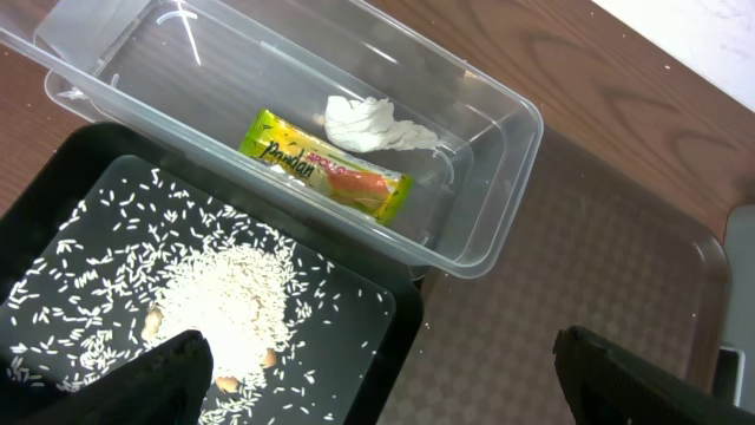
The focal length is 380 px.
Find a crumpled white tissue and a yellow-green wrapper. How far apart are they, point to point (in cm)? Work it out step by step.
Crumpled white tissue: pixel (372, 124), depth ≈ 30.3 cm
Yellow-green wrapper: pixel (325, 165), depth ≈ 30.9 cm
Offset in the image plane ≈ 5.0 cm
Depth offset = 30.9 - 30.3 = 0.6 cm
Distance = √(offset in the image plane² + depth offset²) = √(5.0² + 0.6²) = 5.0 cm
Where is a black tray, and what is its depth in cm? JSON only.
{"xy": [395, 325], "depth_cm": 31.0}
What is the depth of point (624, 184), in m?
0.390
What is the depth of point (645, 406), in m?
0.065
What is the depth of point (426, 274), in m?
0.322
